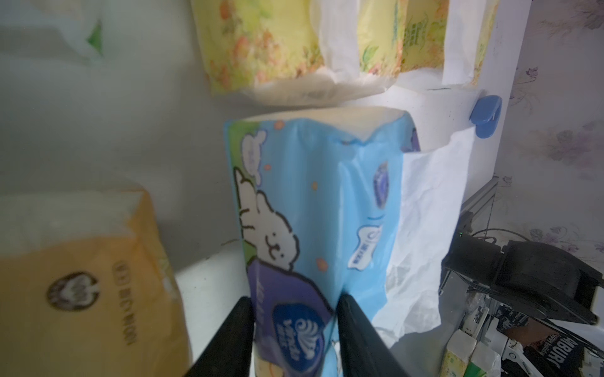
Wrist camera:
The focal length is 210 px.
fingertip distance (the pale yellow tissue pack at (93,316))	7.0 centimeters
